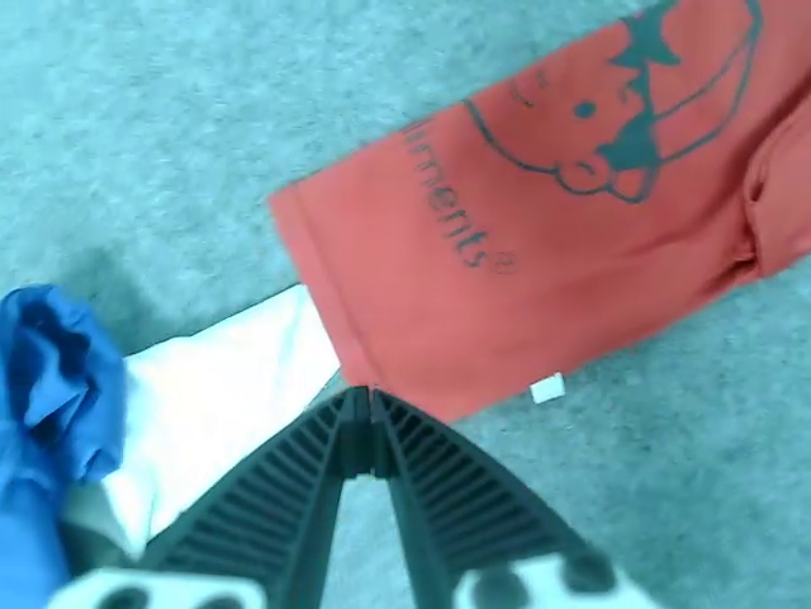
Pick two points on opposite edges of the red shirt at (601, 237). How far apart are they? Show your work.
True size ≈ 14.5 cm
Edge pixels: (521, 71), (648, 335)
Apparent size = √((648 − 521)² + (335 − 71)²) = 293 px
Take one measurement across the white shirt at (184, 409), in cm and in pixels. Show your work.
True size ≈ 13.0 cm
Edge pixels: (101, 480), (311, 302)
Apparent size = √((311 − 101)² + (480 − 302)²) = 275 px
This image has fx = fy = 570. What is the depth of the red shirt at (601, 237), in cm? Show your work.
Depth = focal length × true size ÷ apparent size = 570 × 14.5 ÷ 293 = 28.2 cm
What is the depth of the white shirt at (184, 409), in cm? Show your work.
Depth = focal length × true size ÷ apparent size = 570 × 13.0 ÷ 275 = 26.9 cm
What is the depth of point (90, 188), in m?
0.325
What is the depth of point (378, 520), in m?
0.289
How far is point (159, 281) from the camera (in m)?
0.315
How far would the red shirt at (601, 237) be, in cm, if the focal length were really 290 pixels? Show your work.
Depth = focal length × true size ÷ apparent size = 290 × 14.5 ÷ 293 = 14.4 cm
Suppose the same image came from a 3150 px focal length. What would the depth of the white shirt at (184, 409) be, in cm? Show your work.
Depth = focal length × true size ÷ apparent size = 3150 × 13.0 ÷ 275 = 148.9 cm
